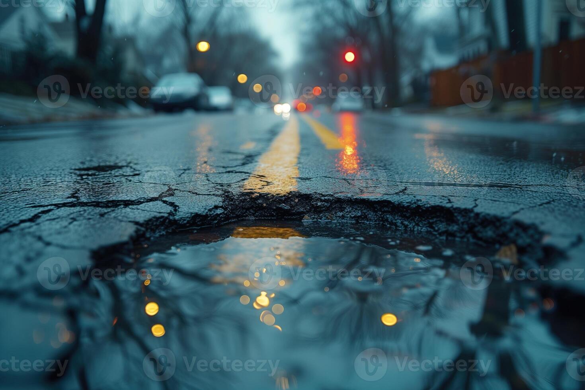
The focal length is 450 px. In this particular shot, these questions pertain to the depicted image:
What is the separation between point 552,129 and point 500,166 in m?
5.35

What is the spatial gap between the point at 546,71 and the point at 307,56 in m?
54.1

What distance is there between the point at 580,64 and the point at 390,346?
47.6 ft

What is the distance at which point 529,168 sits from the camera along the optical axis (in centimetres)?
334

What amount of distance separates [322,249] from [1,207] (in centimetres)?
162

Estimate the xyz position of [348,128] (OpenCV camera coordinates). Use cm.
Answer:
(113, -134, 904)

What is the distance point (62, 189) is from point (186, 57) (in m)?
47.2

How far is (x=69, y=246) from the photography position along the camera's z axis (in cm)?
169

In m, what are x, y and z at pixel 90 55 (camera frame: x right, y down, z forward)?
(-6.54, -4.51, 14.55)

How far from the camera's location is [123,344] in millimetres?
1184

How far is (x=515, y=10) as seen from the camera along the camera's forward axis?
18391 mm

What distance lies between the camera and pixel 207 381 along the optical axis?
3.49 ft

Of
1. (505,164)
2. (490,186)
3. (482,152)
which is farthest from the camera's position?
(482,152)

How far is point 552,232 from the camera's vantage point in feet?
5.70

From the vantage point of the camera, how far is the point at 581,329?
4.08ft

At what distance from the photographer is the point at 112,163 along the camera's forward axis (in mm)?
3820

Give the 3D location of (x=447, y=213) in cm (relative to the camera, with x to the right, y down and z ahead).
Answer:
(77, 9, 221)

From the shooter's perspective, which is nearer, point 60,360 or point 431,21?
point 60,360

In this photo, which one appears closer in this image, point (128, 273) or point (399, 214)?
point (128, 273)

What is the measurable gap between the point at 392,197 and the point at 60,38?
47.1 metres

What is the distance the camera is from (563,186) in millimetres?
2611

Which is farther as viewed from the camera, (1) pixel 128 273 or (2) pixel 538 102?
(2) pixel 538 102

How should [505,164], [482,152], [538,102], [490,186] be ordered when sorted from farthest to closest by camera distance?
1. [538,102]
2. [482,152]
3. [505,164]
4. [490,186]
